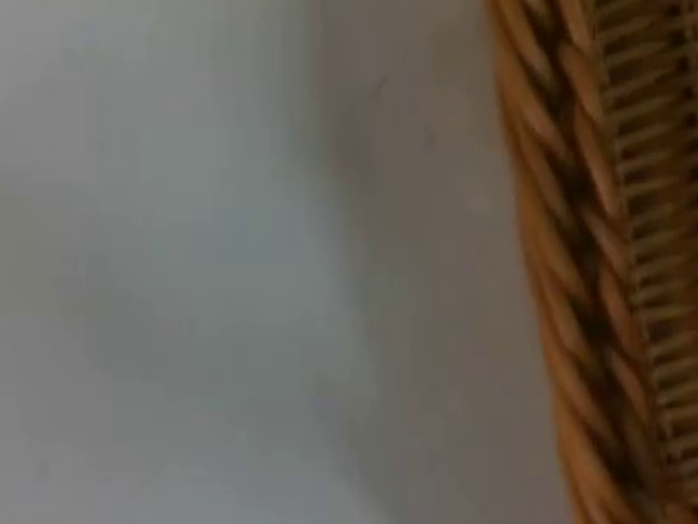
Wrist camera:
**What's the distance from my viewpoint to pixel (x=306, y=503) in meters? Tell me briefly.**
Roughly 0.219 metres from the viewpoint.

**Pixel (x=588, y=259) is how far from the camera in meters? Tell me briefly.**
Its depth is about 0.176 metres.

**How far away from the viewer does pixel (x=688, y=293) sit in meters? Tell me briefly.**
That's 0.224 metres.

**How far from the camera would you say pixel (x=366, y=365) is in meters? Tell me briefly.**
About 0.221 metres.

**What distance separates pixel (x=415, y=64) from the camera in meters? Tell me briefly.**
About 0.223 metres.

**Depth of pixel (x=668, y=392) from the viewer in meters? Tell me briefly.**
0.223 metres or so.

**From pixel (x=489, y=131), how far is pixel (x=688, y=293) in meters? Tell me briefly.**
Best guess: 0.056 metres.

